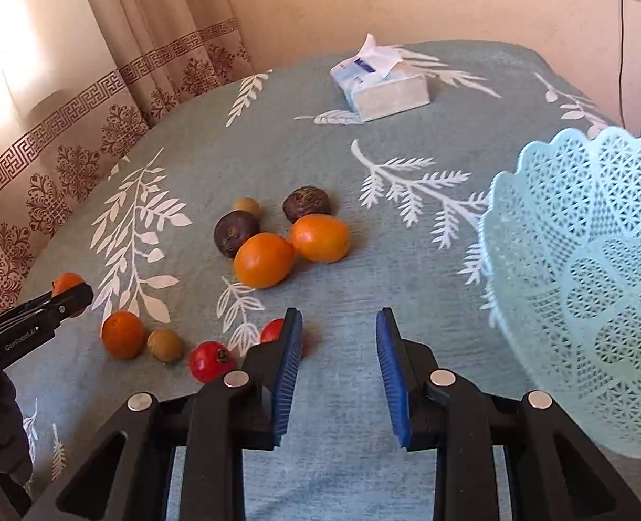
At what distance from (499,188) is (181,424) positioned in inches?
7.13

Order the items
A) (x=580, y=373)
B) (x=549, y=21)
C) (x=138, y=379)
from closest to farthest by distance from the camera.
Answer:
(x=580, y=373) < (x=138, y=379) < (x=549, y=21)

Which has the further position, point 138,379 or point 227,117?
point 227,117

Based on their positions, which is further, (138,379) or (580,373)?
(138,379)

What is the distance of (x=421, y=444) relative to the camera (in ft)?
0.213

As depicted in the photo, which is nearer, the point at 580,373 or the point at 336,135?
the point at 580,373

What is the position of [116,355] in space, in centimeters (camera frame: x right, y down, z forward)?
(-16.2, 7.8, 21.2)

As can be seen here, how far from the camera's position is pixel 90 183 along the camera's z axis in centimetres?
56.3

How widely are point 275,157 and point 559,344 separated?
0.328m

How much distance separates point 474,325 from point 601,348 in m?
0.082

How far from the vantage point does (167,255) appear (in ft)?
0.977

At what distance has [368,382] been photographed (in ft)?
0.551

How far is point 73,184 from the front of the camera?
51.2 cm

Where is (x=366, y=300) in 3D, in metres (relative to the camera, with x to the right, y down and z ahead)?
(0.029, 0.025, 0.203)

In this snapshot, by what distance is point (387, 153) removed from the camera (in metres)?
0.297

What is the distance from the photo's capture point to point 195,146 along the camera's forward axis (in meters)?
0.453

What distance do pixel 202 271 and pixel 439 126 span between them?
0.908 feet

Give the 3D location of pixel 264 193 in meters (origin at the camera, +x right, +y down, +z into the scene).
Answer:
(-0.057, -0.067, 0.316)

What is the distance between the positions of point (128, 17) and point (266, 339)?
0.787 m

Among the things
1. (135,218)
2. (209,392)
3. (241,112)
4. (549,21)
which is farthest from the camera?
(549,21)

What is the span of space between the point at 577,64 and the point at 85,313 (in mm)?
1533

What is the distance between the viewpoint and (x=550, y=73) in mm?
330

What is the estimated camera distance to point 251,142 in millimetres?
399
